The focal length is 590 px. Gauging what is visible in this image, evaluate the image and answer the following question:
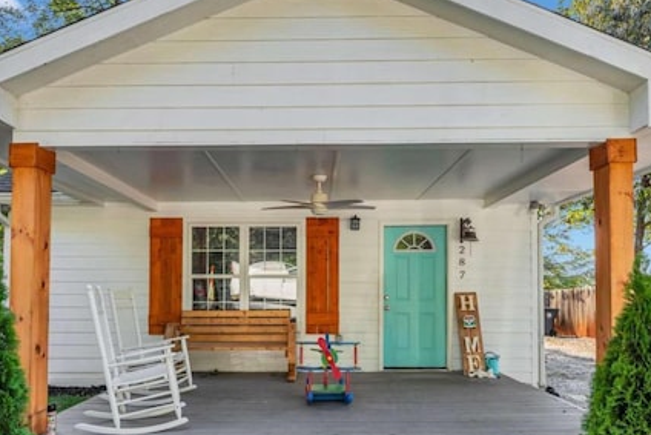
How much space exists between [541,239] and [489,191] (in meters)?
1.45

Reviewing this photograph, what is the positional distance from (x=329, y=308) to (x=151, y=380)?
10.4 feet

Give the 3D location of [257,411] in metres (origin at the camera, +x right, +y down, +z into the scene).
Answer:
(-0.59, 1.66, 5.17)

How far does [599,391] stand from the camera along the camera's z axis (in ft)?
10.4

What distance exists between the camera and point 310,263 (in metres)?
7.61

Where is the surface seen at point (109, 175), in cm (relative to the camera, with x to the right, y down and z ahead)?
(-208, -40, 559)

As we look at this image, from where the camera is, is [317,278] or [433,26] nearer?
[433,26]

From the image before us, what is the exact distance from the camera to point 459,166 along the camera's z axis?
538 centimetres

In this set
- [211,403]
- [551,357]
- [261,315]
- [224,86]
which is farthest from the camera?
[551,357]

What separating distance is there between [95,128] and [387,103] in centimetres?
196

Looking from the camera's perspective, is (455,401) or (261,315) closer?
(455,401)

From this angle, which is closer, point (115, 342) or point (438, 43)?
point (438, 43)

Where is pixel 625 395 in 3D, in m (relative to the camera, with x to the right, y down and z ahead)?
(1.47, 0.87, 3.06)

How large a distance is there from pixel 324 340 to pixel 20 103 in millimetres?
3337

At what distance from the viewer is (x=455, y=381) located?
673 cm

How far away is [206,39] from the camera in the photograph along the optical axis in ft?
12.7

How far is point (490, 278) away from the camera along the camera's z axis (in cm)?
773

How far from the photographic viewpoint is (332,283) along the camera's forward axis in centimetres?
760

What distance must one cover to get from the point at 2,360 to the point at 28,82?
1.80 m

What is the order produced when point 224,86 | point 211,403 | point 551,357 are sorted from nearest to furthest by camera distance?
point 224,86 < point 211,403 < point 551,357

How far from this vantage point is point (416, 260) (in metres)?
7.76

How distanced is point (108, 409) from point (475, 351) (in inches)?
169

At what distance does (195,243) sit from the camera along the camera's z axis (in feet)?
25.2
